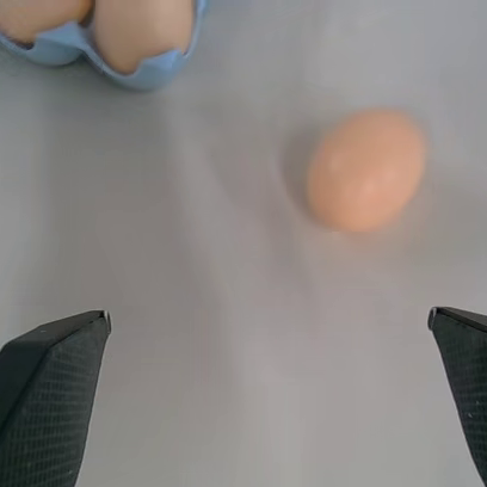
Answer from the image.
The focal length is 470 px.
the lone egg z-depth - 18.3 centimeters.
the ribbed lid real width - No ribbed lid in view.
